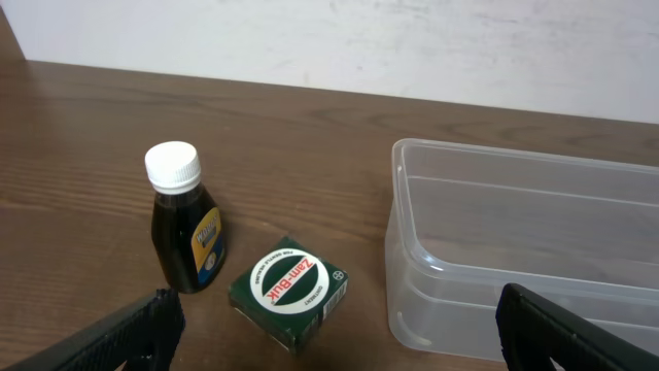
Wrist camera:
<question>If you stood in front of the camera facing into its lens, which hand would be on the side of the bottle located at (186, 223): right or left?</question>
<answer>right</answer>
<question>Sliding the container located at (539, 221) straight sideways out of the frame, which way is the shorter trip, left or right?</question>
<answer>right</answer>
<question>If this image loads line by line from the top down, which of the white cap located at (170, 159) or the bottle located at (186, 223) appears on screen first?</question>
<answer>the white cap</answer>
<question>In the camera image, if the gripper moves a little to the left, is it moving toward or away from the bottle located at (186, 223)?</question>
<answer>toward</answer>
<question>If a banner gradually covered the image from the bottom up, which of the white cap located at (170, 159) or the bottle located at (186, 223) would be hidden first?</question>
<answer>the bottle</answer>
